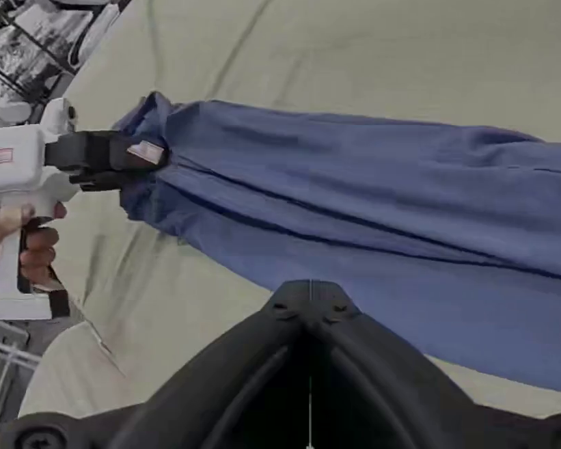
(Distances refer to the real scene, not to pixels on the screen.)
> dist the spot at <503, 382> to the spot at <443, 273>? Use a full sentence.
In the real scene, the spot at <503, 382> and the spot at <443, 273> are separated by 3.1 in, point to point.
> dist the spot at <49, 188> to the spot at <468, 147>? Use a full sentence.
In the real scene, the spot at <49, 188> and the spot at <468, 147> are separated by 14.9 in, point to point.
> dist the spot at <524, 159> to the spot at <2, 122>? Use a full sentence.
In the real scene, the spot at <524, 159> and the spot at <2, 122> are separated by 95.4 in, point to point.
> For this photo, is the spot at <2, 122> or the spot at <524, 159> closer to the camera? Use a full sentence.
When the spot at <2, 122> and the spot at <524, 159> are compared by distance to the camera, the closer is the spot at <524, 159>.
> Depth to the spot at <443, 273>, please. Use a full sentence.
The spot at <443, 273> lies at roughly 9.3 in from the camera.
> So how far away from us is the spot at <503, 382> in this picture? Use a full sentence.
In camera coordinates, the spot at <503, 382> has a depth of 7.6 in.
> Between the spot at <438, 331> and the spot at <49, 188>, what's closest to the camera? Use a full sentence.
Of the spot at <438, 331> and the spot at <49, 188>, the one in front from the camera's view is the spot at <438, 331>.
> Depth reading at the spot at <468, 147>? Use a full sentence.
From the lens, the spot at <468, 147> is about 9.4 in away.
